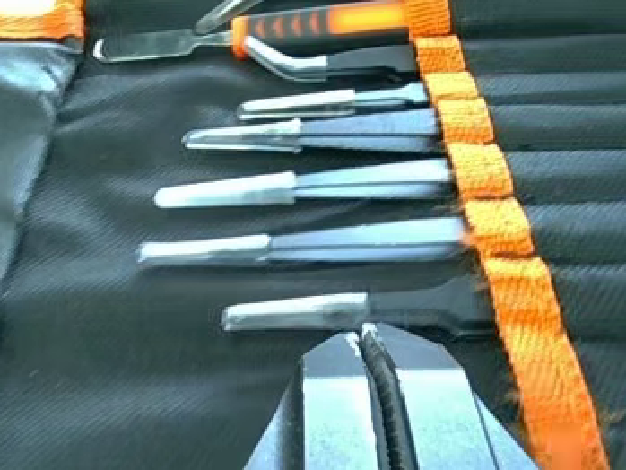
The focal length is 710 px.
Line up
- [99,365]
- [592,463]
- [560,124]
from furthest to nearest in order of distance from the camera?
1. [560,124]
2. [99,365]
3. [592,463]

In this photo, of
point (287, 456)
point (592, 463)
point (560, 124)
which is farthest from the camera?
point (560, 124)

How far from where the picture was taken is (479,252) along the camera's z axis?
11.8 cm

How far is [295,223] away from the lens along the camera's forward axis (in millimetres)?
133

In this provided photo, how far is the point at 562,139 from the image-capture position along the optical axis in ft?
0.46

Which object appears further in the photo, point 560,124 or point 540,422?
point 560,124

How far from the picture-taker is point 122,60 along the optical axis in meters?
0.18

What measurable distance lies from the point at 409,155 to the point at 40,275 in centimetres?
7.4

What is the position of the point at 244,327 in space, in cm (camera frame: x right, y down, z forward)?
(-1.1, 1.5, 11.4)

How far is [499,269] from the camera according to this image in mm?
114

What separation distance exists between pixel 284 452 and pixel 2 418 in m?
0.06

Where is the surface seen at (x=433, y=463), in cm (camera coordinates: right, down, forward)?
(1.1, 2.2, 6.5)

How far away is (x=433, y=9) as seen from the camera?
17.2 cm

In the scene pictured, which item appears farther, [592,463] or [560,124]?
[560,124]

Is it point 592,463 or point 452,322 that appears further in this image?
point 452,322

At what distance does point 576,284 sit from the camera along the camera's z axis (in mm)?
113

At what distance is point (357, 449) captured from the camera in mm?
67

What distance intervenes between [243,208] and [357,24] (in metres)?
0.06

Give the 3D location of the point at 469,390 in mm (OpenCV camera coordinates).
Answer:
(18, 18, 78)

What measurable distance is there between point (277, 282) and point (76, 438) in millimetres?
41

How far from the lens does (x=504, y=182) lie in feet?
0.42

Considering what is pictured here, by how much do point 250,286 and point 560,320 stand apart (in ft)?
0.17
